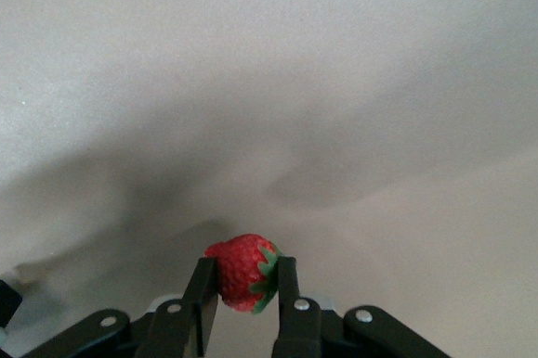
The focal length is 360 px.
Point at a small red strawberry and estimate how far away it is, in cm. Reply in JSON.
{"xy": [246, 258], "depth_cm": 14.8}
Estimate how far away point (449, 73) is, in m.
0.193
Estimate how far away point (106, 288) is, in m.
0.232
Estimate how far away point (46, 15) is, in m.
0.176
